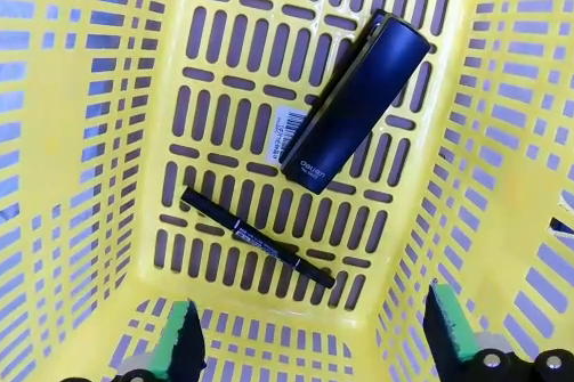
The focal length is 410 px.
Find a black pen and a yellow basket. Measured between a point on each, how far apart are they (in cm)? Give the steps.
Black pen: pixel (257, 237), depth ≈ 28.3 cm
Yellow basket: pixel (55, 128), depth ≈ 16.6 cm
Offset across the image ≈ 10.6 cm
Depth offset = 28.3 − 16.6 = 11.7 cm
Straight-line distance = √(offset across the image² + depth offset²) = √(10.6² + 11.7²) = 15.8 cm
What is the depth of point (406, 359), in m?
0.239
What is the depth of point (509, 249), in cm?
17.1
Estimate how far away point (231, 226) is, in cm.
28.2
